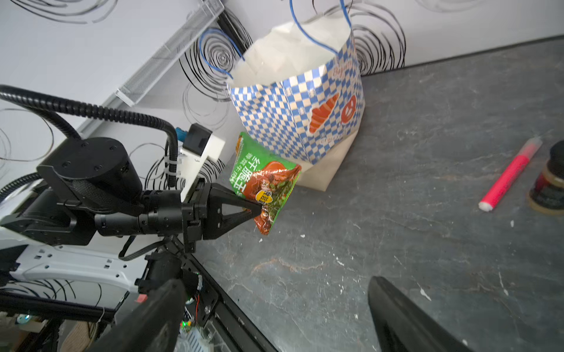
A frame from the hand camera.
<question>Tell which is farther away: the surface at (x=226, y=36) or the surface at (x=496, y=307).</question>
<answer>surface at (x=226, y=36)</answer>
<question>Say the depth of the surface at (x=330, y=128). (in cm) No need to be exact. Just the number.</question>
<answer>37</answer>
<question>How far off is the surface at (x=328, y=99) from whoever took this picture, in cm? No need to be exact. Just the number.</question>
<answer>32</answer>
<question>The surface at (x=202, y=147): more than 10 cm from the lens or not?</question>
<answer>Yes.</answer>
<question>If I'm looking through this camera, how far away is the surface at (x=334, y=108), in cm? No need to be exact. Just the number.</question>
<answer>34</answer>
